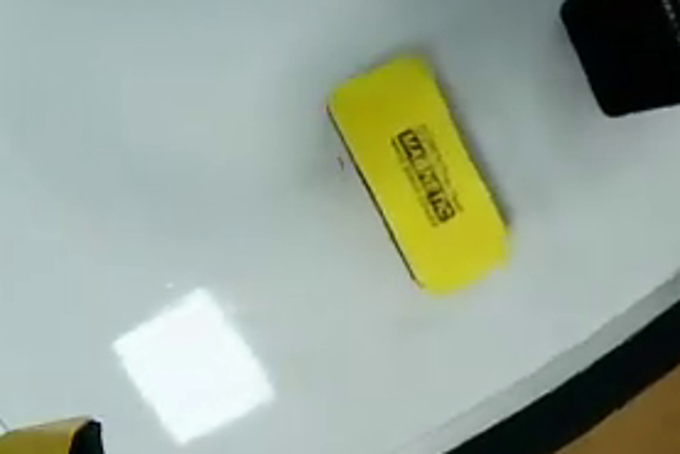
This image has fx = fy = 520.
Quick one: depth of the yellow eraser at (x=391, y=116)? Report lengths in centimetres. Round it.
Approx. 24 centimetres
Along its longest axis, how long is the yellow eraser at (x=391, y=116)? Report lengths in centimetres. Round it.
Approx. 11 centimetres
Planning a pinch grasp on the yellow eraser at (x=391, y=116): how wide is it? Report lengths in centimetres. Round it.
Approx. 5 centimetres
